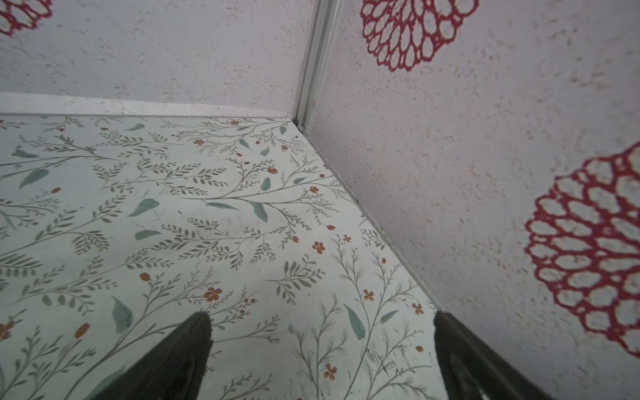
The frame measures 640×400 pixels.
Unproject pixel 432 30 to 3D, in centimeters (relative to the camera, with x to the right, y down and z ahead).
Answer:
(14.7, -20.8, 29.9)

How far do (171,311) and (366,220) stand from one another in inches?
10.19

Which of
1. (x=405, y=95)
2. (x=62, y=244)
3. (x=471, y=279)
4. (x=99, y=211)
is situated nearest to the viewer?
(x=62, y=244)

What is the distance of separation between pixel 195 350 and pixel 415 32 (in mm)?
398

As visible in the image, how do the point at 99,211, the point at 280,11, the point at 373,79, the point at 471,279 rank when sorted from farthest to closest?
the point at 280,11 → the point at 373,79 → the point at 471,279 → the point at 99,211

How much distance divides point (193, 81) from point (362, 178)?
14.16 inches

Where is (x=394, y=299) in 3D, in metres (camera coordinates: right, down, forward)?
(0.088, 0.109, 0.276)

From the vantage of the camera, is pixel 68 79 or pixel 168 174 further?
pixel 68 79

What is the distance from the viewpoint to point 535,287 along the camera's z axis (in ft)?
0.819

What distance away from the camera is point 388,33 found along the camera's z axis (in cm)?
35.5

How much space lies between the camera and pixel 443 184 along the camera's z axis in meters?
0.318

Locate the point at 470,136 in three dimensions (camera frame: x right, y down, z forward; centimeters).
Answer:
(18.4, -7.2, 28.1)

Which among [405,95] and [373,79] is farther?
[373,79]

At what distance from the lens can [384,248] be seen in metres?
0.328

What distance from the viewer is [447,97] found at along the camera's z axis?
0.296 meters

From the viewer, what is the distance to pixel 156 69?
0.398m

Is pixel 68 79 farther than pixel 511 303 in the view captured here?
Yes

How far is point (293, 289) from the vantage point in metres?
0.253

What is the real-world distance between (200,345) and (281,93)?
1.719ft

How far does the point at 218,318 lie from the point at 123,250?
0.117 m

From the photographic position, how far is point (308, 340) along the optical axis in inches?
8.71

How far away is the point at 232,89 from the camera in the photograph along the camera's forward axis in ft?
1.560

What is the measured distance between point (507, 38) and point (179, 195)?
409mm
